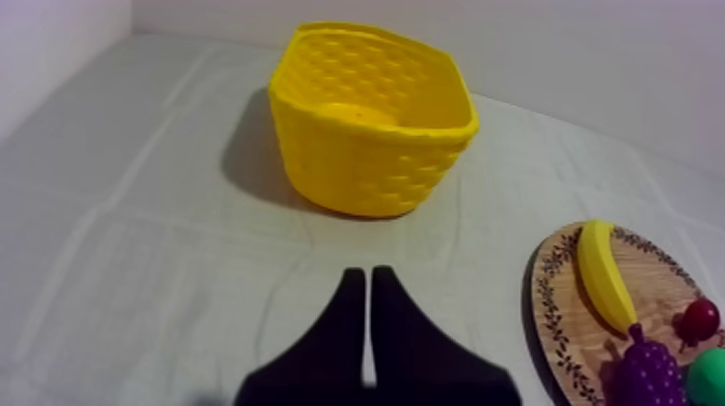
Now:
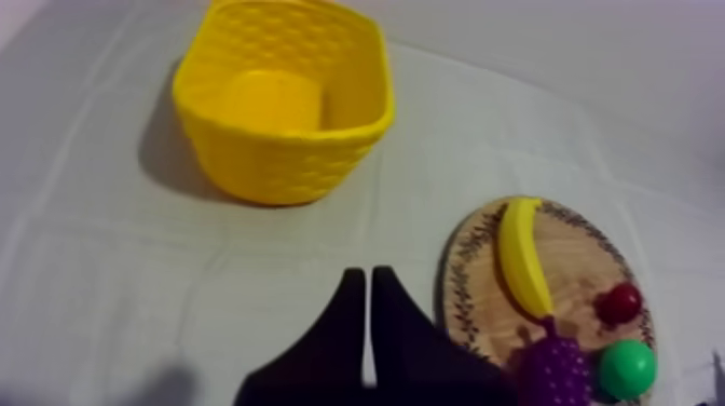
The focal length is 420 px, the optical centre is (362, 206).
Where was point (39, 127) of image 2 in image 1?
[117, 136]
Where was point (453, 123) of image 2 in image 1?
[523, 160]
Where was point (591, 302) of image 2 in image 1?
[670, 322]
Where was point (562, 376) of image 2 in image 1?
[658, 377]
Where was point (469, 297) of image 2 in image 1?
[557, 308]
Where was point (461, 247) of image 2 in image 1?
[544, 263]
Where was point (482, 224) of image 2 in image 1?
[561, 244]
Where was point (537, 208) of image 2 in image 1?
[611, 231]
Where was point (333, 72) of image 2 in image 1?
[411, 106]
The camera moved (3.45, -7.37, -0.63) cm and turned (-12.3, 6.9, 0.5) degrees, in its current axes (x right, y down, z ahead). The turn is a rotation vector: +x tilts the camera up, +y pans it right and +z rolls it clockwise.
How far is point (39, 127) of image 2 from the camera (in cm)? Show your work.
Match in image 1: (117, 136)
Lens distortion: too large to triangulate
Depth ~ 37.0 cm
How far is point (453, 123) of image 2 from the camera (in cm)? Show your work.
Match in image 1: (523, 160)
Lens distortion: too large to triangulate
Depth ~ 57.6 cm
